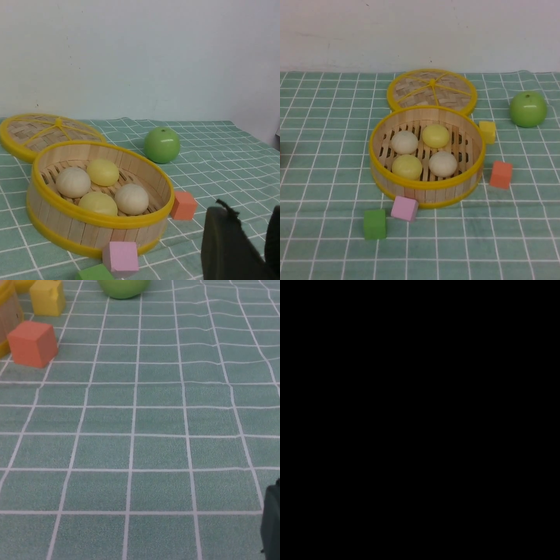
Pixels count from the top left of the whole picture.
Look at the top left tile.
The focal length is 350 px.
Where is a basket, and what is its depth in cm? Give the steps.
Pixel: (80, 230)
Edge pixels: (30, 180), (167, 220)
Span in pixels = sqrt((167 - 30)^2 + (220 - 180)^2) = 143 px
Physical span ≈ 19.9 cm
Distance from the camera = focal length * physical span / span in pixels = 350 * 19.9 / 143 = 48.7 cm
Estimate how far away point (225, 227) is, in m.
0.100
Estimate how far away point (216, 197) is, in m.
0.720
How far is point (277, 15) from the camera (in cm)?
107.3
